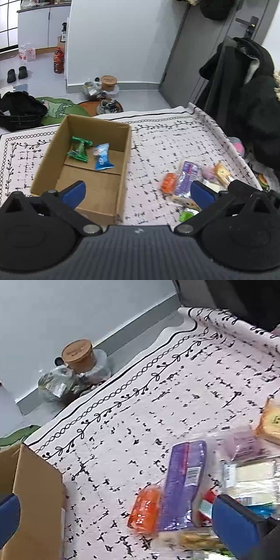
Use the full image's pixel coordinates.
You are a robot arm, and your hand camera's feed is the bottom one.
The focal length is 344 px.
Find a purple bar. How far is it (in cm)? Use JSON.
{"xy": [182, 480], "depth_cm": 35.2}
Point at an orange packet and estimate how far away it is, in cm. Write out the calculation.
Location: (144, 507)
Endpoints: (132, 507), (160, 511)
Size in pixels = sqrt((160 - 132)**2 + (511 - 507)**2) = 28 px
Physical size ~ 2.9 cm
Distance = focal length * physical size / size in pixels = 344 * 2.9 / 28 = 35.6 cm
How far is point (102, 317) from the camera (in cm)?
150.6
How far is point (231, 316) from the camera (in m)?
0.455
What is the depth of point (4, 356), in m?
1.421
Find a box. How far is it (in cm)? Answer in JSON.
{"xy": [31, 503], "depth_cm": 36.0}
